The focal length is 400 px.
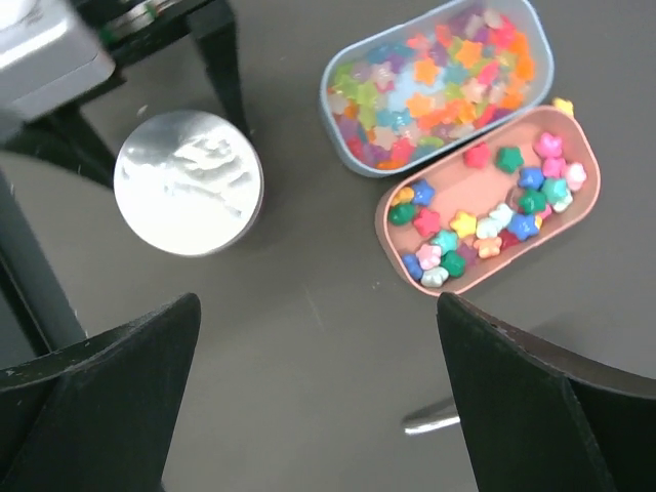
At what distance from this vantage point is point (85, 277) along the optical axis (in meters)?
0.325

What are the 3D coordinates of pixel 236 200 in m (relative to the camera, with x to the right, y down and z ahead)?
(-0.054, -0.029, 0.237)

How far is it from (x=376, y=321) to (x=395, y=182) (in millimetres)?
124

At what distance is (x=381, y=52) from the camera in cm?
32.8

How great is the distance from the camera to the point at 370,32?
13.54 inches

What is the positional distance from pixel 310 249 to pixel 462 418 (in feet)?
0.779

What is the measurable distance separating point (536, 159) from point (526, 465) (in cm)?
34.2

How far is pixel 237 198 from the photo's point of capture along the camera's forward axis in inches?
9.32

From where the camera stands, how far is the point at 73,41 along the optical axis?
13.1 centimetres

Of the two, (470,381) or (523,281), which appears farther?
(523,281)

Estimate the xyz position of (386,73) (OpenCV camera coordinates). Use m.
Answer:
(0.049, -0.147, 0.333)

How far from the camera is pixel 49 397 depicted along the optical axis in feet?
0.226

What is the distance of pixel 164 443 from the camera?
0.117 meters

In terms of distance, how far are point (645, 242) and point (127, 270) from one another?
482mm

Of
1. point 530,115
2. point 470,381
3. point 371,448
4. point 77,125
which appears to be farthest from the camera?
point 371,448

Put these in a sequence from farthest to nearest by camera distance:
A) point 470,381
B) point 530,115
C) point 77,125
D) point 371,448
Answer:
point 371,448 → point 530,115 → point 77,125 → point 470,381

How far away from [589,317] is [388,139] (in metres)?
0.264

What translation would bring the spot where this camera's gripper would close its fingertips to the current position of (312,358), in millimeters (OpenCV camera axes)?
(-10, 76, 205)

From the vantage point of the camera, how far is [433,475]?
1.230ft

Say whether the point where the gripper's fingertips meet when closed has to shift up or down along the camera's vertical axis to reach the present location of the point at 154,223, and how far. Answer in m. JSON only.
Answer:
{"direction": "up", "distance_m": 0.035}

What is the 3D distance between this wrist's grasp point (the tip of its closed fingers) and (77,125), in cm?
16.6

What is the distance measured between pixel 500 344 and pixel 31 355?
367 millimetres

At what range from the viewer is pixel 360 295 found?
35.6 centimetres

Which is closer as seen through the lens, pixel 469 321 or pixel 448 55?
pixel 469 321

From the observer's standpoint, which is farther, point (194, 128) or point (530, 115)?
point (530, 115)

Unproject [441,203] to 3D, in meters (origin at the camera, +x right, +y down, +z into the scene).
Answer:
(0.100, -0.040, 0.354)

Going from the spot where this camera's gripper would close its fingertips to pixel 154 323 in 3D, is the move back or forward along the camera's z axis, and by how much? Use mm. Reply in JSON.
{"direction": "back", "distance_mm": 37}
